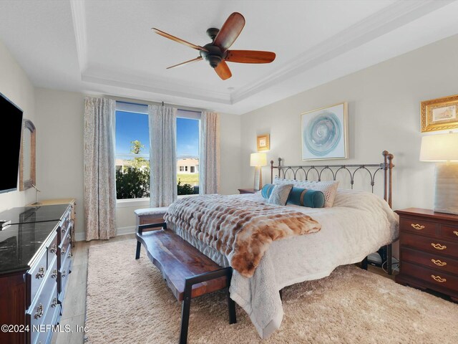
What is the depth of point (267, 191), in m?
3.561
